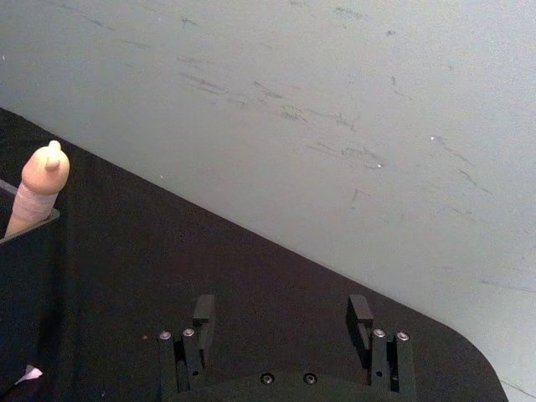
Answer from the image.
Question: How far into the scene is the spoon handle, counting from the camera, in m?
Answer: Relative to the camera, the spoon handle sits at a depth of 0.142 meters.

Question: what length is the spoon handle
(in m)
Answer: End to end, the spoon handle spans about 0.048 meters.

